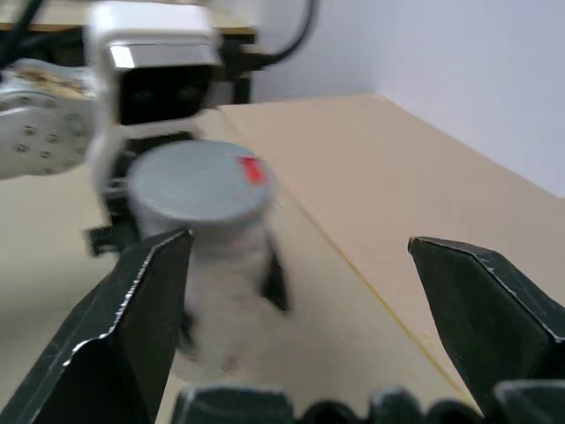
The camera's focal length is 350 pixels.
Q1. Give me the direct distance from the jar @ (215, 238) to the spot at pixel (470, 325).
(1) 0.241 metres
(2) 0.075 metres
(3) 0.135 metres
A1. (2)

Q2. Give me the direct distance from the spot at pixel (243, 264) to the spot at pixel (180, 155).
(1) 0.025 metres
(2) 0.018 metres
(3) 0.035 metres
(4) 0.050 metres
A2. (4)

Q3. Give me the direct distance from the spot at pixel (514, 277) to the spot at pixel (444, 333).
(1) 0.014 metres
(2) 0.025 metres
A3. (2)

